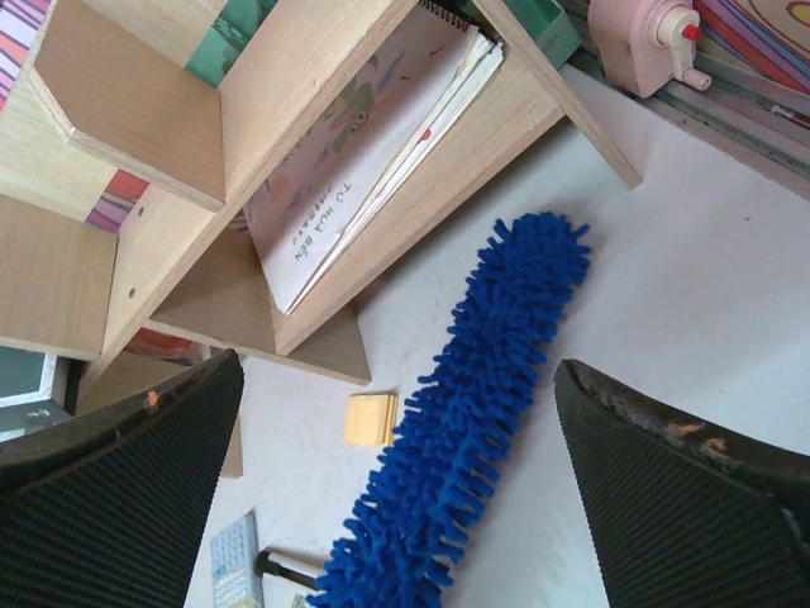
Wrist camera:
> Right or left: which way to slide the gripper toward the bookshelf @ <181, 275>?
left
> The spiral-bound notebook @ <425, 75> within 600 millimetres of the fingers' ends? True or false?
true
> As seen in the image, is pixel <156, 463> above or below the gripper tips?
below
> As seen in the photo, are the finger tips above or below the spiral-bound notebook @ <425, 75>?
below
